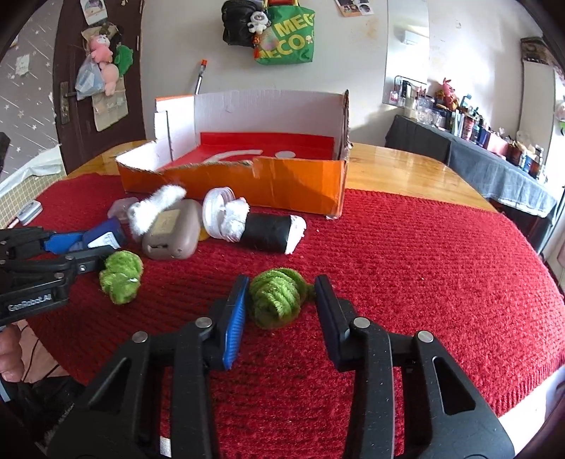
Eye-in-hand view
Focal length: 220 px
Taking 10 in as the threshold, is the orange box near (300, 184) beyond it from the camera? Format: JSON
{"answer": false}

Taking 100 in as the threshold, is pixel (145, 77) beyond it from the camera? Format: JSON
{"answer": false}

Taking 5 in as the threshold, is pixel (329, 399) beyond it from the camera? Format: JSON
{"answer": false}

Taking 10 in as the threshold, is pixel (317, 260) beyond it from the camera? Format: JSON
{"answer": false}

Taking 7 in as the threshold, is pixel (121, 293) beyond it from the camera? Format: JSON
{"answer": false}

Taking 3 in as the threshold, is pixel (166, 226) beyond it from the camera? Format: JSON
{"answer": true}

